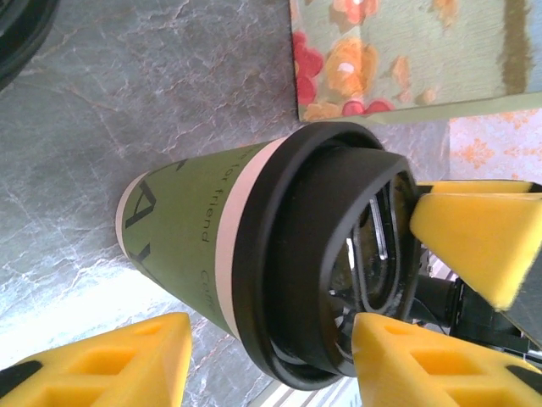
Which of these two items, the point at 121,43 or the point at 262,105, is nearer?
the point at 121,43

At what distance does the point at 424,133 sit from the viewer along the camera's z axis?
0.513 meters

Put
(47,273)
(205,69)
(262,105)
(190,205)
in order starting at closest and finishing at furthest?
1. (190,205)
2. (47,273)
3. (205,69)
4. (262,105)

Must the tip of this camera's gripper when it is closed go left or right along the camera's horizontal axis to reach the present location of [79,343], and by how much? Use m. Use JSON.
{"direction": "left", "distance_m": 0.042}

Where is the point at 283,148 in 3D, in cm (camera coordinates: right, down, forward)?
(0.5, -1.6, 9.6)

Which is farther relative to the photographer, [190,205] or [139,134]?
[139,134]

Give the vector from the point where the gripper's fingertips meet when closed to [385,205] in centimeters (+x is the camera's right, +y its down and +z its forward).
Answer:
(3.9, -3.4, 1.9)

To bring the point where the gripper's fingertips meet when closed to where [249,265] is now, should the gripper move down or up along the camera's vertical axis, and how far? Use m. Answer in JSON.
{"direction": "up", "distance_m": 0.019}

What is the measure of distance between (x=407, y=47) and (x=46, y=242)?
22.6 centimetres

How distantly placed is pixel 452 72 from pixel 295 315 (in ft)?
0.590

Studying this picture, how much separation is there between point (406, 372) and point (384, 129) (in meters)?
0.377

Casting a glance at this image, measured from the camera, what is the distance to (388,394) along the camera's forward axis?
68 millimetres

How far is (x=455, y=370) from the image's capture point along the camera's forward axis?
6.9 centimetres

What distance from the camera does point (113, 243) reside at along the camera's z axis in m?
0.169

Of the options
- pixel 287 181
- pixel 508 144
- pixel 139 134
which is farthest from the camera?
pixel 508 144

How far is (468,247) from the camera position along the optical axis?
0.106 meters

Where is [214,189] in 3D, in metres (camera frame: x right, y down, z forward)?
(-0.016, -0.005, 0.103)

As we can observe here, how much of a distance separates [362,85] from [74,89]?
0.577 feet

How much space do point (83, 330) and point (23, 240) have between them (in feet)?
0.172

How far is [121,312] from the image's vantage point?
0.175m

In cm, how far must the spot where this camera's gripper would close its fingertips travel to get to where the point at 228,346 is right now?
15.7

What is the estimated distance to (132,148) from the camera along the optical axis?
17.3cm

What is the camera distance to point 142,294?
183mm

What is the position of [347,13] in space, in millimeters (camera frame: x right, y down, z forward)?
(55, -130, 225)

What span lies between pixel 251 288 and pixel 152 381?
3.0cm

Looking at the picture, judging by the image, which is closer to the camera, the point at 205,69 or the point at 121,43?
the point at 121,43

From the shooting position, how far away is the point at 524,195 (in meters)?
0.112
